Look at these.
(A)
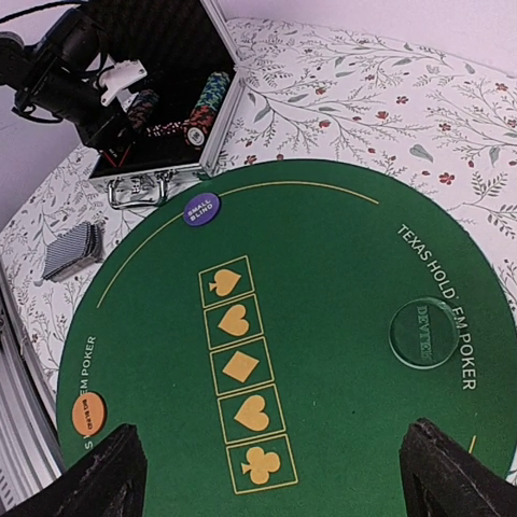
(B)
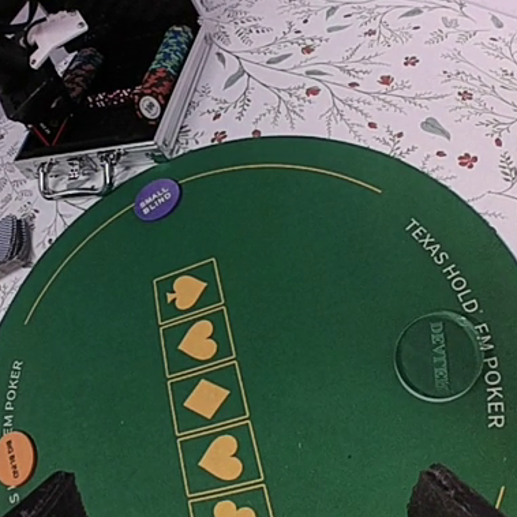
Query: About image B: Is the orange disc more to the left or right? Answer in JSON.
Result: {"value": "left"}
